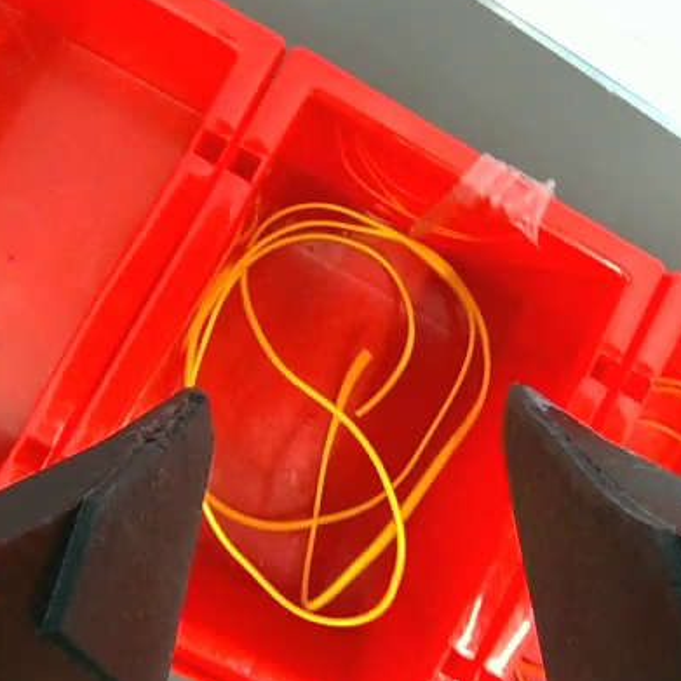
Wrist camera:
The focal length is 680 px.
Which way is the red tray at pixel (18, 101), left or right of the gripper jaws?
left
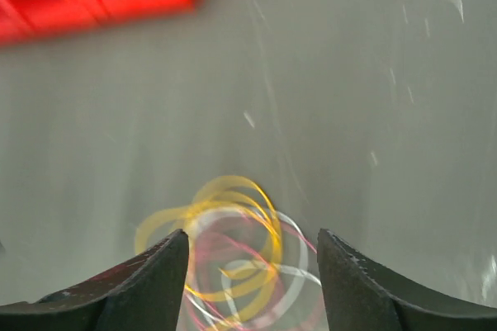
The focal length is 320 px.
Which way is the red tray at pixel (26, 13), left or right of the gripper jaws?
left
